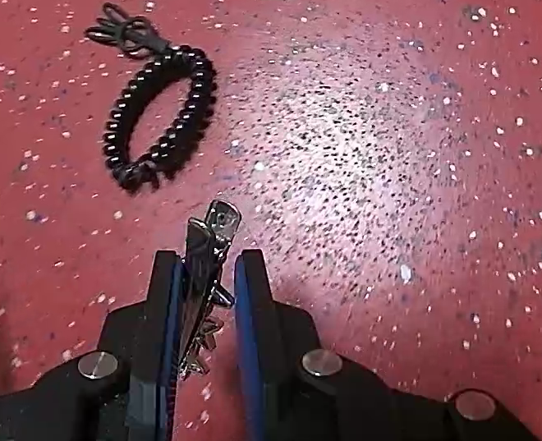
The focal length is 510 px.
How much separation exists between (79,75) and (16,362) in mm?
142

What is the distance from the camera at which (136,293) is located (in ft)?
0.66

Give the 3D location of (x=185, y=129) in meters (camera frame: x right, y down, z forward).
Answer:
(-0.034, -0.036, 0.197)

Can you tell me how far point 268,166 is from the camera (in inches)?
7.82

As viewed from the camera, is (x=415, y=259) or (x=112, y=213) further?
(x=112, y=213)

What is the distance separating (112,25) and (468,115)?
0.17 meters

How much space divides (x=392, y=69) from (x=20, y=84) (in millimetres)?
183

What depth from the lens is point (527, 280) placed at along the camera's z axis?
0.17 m

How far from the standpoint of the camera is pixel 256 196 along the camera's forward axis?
0.648ft

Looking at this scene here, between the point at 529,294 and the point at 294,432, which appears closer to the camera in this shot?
the point at 294,432

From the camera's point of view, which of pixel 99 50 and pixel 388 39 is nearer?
pixel 388 39

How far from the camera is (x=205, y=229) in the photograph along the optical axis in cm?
13.1

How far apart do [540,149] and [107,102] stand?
0.19 m

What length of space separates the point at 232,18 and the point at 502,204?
0.14 m

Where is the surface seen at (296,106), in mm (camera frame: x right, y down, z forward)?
(11, -46, 200)

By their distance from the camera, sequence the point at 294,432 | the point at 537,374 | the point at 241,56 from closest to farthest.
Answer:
the point at 294,432
the point at 537,374
the point at 241,56

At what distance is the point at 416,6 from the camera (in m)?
0.20

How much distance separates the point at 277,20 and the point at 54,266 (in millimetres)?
147

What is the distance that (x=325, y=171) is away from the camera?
0.19 metres

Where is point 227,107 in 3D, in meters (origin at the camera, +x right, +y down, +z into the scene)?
(-0.018, -0.047, 0.206)

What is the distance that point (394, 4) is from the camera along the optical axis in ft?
0.65

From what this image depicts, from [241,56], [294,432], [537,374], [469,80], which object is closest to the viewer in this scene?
[294,432]

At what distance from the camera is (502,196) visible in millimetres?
179
